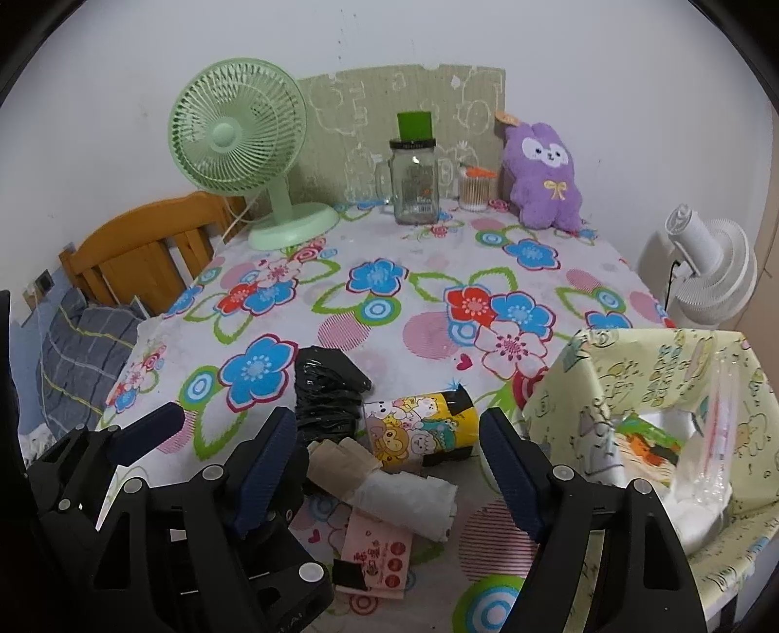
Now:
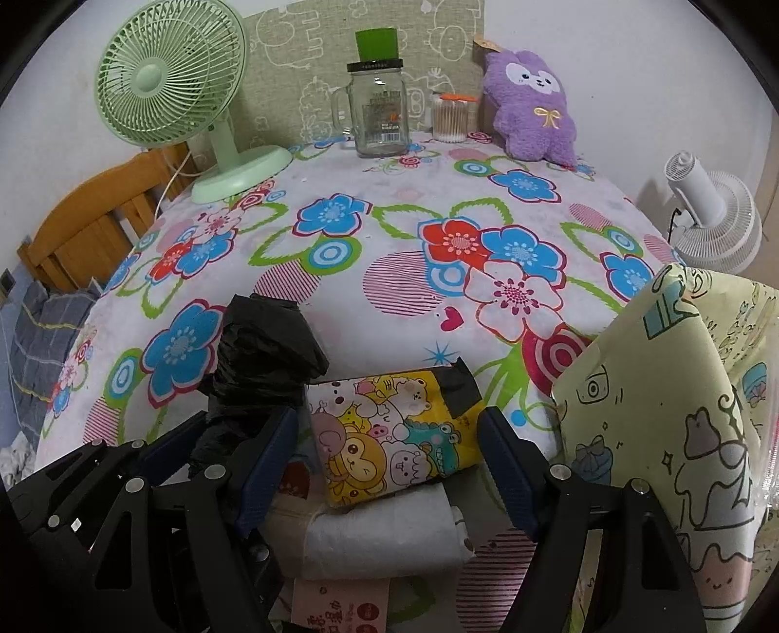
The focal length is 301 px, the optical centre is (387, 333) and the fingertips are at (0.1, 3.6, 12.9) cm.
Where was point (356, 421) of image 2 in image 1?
[393, 421]
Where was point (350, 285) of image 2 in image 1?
[393, 335]
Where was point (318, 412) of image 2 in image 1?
[370, 417]
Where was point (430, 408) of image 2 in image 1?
[438, 412]
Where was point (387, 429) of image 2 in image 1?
[410, 424]
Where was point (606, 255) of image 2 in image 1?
[591, 313]
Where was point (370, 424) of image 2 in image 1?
[400, 422]
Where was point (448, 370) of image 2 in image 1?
[454, 393]
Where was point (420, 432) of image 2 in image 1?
[431, 424]
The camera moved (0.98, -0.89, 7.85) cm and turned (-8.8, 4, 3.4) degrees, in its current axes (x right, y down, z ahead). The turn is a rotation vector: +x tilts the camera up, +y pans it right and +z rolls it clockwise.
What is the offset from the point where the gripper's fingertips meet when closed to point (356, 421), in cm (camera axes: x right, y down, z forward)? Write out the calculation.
Match in image 1: (393, 421)
Lens distortion: small
Corrected for the turn = (393, 421) rotated by (8.8, -4, -3.4) degrees = (376, 373)
Shift in y = 373 - 421 = -48 px
Pixels from centre = 373 - 333 = 40 px
Depth = (focal length * move down - pixels from centre * move ahead) / shift = (301 * (-0.89) - 40 * 7.85) / (-48) = (-267.89 - 314) / (-48) = -581.89 / (-48) = 12.1 cm
Right of the camera ~ -1.3 cm
Down from the camera ~ 3.7 cm
Offset = (right, down, depth) - fingertips = (-1.3, 3.7, 12.1) - (0.1, 3.6, 12.9) = (-1.4, 0.1, -0.8) cm
Would the fingertips close on that exact spot? yes
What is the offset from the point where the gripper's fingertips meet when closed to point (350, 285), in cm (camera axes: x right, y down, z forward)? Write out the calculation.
Match in image 1: (393, 335)
Lens distortion: small
Corrected for the turn = (393, 335) rotated by (8.8, -4, -3.4) degrees = (371, 289)
Shift in x = 371 - 350 = 21 px
Pixels from centre = 371 - 387 = -16 px
Depth = (focal length * move right - pixels from centre * move ahead) / shift = (301 * 0.98 - (-16) * 7.85) / 21 = (294.98 - (-125.6)) / 21 = 420.58 / 21 = 20.0 cm
Right of the camera = (x - centre x) * depth / focal length = (350 - 387) * 20.0 / 301 = -2.5 cm
Down from the camera = (y - centre y) * depth / focal length = (285 - 333) * 20.0 / 301 = -3.2 cm
Offset = (right, down, depth) - fingertips = (-2.5, -3.2, 20.0) - (0.1, 3.6, 12.9) = (-2.6, -6.8, 7.1) cm
Would the fingertips close on that exact spot? no
